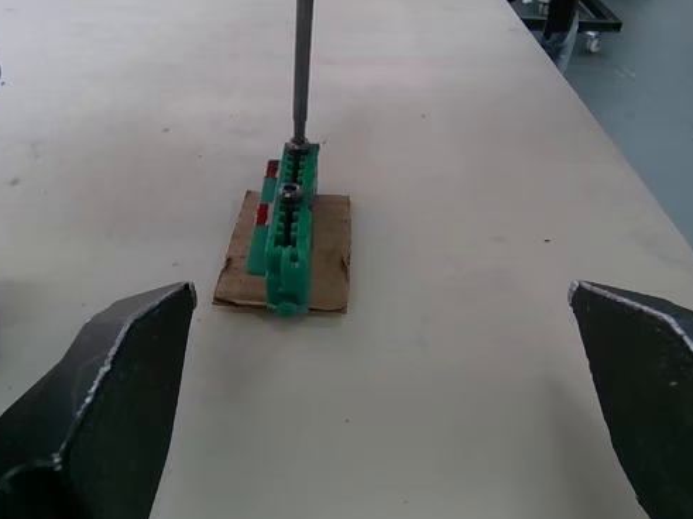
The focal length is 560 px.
Between the small green-and-brown block at (287,236) and pixel (508,480), the distance is 66 millimetres.
Pixel (405,502) appears at a camera distance of 92 millimetres.
Between pixel (198,484) and the small green-and-brown block at (287,236), the nearer to the camera turns out to be pixel (198,484).
The camera is separated from pixel (610,361) by 89 millimetres.
The distance between the lens and pixel (11,148) is 165 millimetres.
The 3D distance between pixel (117,257) and pixel (198,484) comes to 63 millimetres.
Weighing pixel (117,257) against pixel (199,423) for camera distance, the nearer is pixel (199,423).
Along the camera's viewing axis, pixel (508,480) is 95 millimetres out.
